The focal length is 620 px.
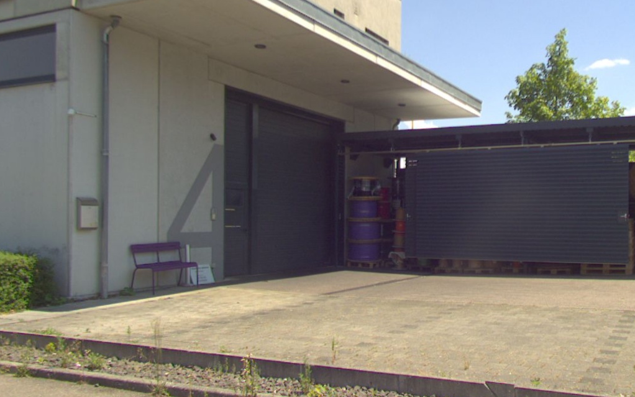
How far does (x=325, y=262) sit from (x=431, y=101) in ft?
17.6

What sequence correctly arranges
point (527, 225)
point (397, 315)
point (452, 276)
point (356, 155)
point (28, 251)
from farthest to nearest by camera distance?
point (356, 155) → point (452, 276) → point (527, 225) → point (28, 251) → point (397, 315)

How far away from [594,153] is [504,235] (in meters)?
2.86

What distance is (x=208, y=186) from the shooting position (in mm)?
13463

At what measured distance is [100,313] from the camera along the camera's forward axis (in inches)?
383

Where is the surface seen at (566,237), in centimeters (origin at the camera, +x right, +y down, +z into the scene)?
(586, 90, 1394)

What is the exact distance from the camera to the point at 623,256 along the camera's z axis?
13257 millimetres

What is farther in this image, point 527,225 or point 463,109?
point 463,109

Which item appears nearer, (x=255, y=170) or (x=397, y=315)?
(x=397, y=315)

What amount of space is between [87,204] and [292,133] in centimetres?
679

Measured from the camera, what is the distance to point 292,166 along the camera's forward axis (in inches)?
661

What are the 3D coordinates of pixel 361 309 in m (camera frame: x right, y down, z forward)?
(0.69, 1.65, 9.42)

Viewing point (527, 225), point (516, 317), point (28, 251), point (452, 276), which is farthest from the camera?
point (452, 276)

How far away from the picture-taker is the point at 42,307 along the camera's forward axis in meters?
10.4

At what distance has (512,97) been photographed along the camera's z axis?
2285 centimetres

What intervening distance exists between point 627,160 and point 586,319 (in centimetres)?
706

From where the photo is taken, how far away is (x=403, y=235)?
1753cm

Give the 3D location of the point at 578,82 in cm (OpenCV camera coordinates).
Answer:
(927, -404, 2113)

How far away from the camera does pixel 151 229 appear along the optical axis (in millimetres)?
12213

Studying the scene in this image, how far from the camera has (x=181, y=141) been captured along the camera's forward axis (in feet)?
42.2

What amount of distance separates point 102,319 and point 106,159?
10.7 ft

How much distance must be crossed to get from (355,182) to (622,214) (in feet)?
24.1
